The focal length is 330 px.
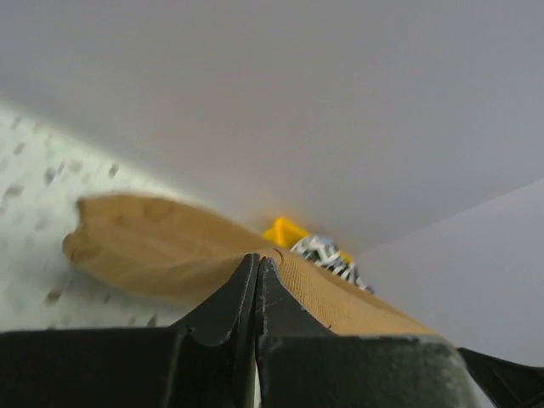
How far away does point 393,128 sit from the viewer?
0.612 metres

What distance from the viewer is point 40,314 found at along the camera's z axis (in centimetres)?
39.0

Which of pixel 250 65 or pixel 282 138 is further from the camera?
pixel 282 138

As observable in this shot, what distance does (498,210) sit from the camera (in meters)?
0.860

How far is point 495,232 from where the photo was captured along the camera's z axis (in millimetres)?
846

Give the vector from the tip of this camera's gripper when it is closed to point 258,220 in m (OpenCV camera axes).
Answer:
(-0.038, 0.010, 0.676)

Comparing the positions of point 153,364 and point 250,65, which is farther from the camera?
point 250,65

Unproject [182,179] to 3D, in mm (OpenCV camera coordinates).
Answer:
(-189, -54, 659)

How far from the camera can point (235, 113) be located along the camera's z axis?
1.776 feet

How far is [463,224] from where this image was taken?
903 mm

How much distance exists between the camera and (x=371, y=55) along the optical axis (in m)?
0.481

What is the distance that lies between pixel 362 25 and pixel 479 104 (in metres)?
0.291

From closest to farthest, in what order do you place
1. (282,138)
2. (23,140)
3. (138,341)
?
(138,341) < (23,140) < (282,138)

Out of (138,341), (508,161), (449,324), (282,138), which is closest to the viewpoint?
(138,341)

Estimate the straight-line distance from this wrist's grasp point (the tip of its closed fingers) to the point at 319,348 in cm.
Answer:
11.7

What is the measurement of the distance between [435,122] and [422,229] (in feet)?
1.453

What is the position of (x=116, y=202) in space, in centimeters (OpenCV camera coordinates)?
(-24.8, -0.6, 50.5)

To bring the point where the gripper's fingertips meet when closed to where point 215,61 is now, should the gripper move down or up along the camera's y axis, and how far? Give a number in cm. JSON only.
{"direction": "up", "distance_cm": 22.8}

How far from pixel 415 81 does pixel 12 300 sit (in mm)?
627

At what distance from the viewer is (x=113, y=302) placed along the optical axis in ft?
1.524

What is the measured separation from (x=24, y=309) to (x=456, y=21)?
2.164ft

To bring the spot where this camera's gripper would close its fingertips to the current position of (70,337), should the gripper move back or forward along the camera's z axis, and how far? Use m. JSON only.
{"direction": "back", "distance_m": 0.115}

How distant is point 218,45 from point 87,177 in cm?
28.7

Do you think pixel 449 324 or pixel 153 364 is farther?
pixel 449 324

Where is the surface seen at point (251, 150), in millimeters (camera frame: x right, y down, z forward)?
(-49, -104, 619)

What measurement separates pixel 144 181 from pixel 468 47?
1.879 ft

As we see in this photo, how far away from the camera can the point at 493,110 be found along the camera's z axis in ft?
1.975
